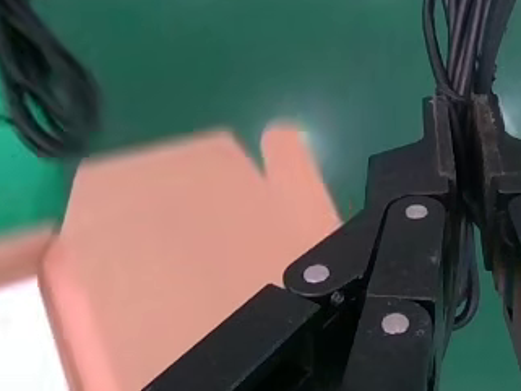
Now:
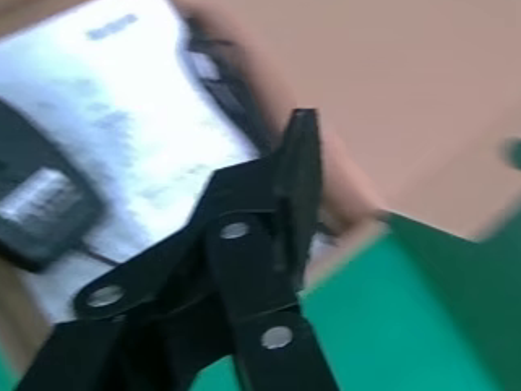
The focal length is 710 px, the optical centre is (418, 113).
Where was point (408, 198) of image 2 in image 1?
out of view
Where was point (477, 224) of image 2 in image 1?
out of view
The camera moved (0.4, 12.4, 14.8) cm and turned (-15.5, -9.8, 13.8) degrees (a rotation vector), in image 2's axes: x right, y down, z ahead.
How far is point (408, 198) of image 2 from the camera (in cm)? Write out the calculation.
Same point in image 1: out of view, so can't triangulate
Depth by eye ≈ 39.8 cm
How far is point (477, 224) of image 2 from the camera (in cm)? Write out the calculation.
Same point in image 1: out of view, so can't triangulate
Depth by eye ≈ 40.3 cm
